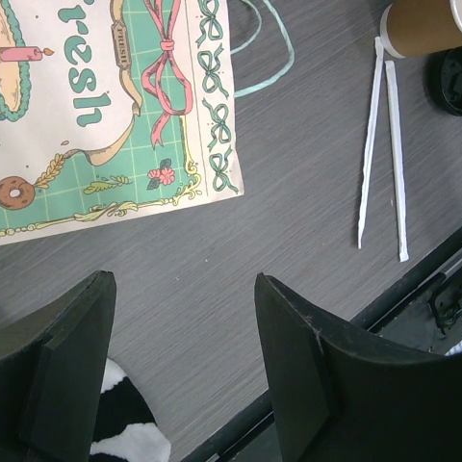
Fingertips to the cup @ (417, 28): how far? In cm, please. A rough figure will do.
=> 40
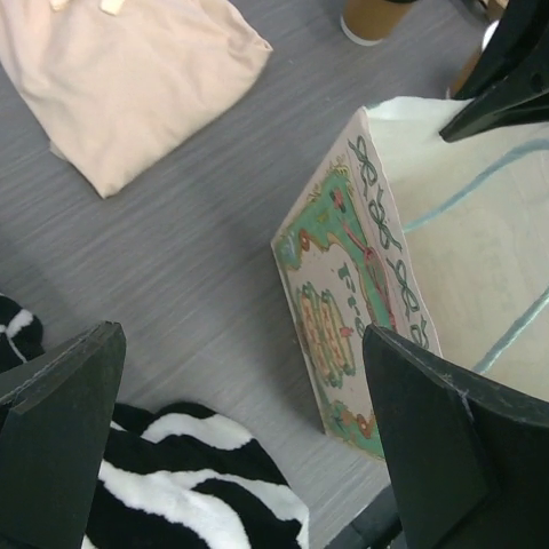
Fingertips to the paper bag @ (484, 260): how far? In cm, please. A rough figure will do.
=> 26
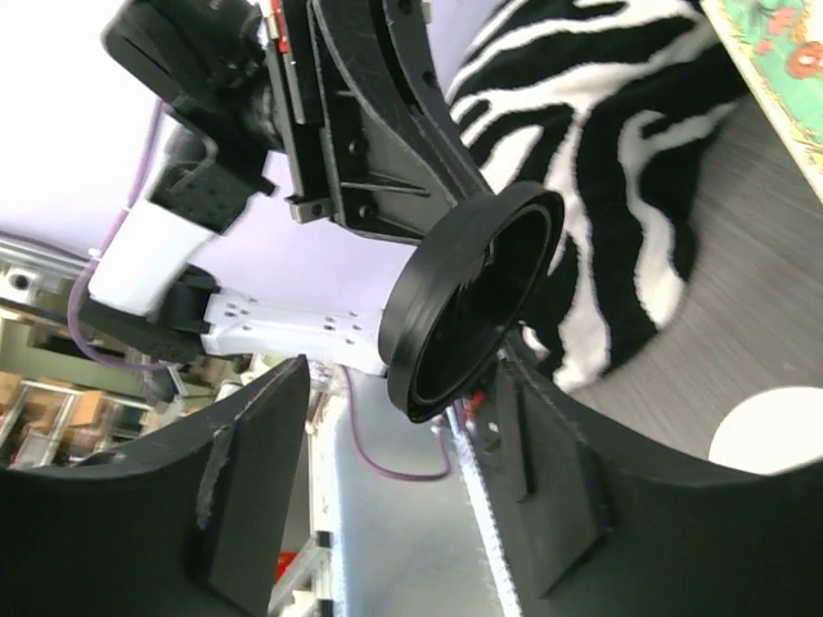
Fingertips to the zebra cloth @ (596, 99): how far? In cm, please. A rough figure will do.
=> 35
